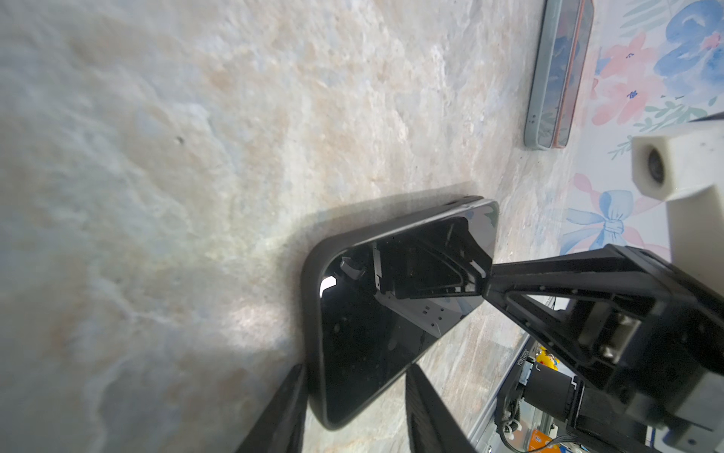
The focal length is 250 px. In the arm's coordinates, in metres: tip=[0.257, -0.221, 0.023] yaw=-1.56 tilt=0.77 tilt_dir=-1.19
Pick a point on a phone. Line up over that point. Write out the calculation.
Phone: pixel (396, 279)
Spot straight below the gripper: (345, 371)
Offset right in the image: about 0.029 m
Offset up in the image: about 0.027 m
Image right, in the arm's axes = (cos(yaw), sin(yaw)) = (cos(-1.56), sin(-1.56)) = (0.011, -1.000)
Image up, in the arm's axes = (-sin(yaw), cos(yaw)) = (1.000, 0.011)
Move = offset right * image right + offset up * image up = 0.029 * (0.011, -1.000) + 0.027 * (1.000, 0.011) = (0.027, -0.029) m
Goal = tip + move = (0.257, -0.221) + (0.027, -0.029) = (0.284, -0.250) m
Distance to move = sqrt(0.027^2 + (-0.029)^2) = 0.040 m
Lined up to begin with (within 0.02 m)? 0.040 >= 0.02, so no
